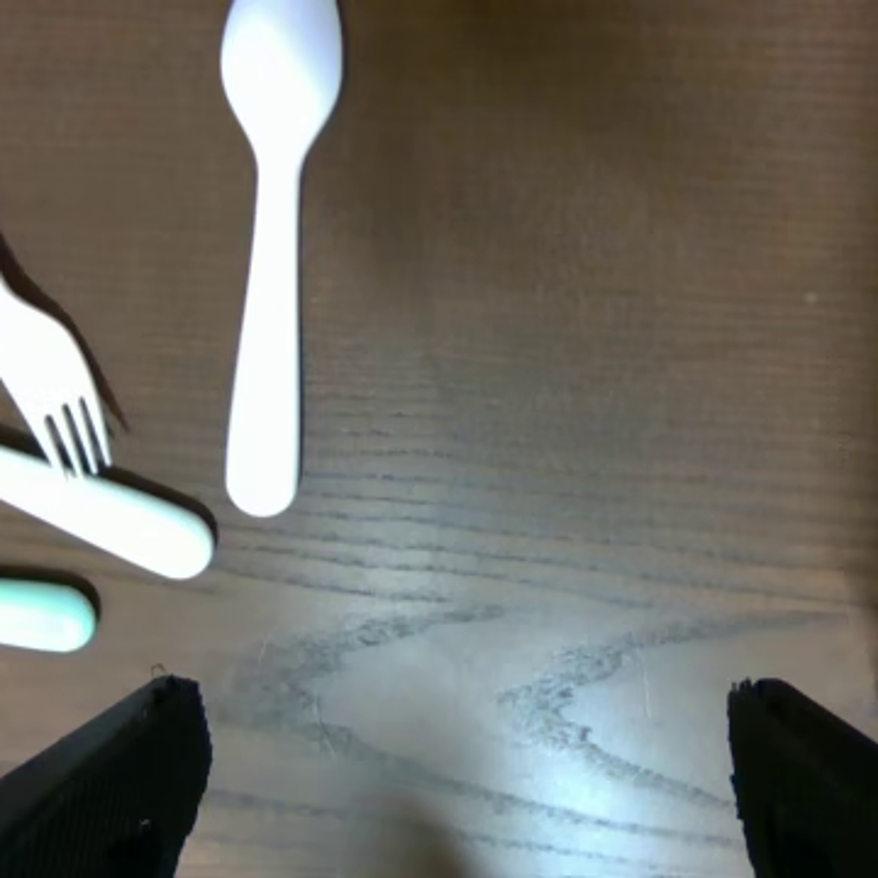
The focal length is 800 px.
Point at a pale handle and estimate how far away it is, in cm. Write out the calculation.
Position in the image: (267, 386)
Edge pixels: (261, 516), (272, 174)
Size in the image = √((272 - 261)² + (516 - 174)²) = 342 px
True size ≈ 10.2 cm
Depth = focal length · true size / size in the image = 800 · 10.2 / 342 = 23.9 cm
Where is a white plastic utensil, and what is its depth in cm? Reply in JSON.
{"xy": [284, 47], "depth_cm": 21.6}
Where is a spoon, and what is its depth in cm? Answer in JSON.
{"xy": [1, 610], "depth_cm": 25.0}
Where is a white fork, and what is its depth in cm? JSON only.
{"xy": [32, 352], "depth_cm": 23.4}
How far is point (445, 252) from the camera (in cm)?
23.3
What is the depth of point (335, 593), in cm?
25.3
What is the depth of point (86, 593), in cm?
25.4
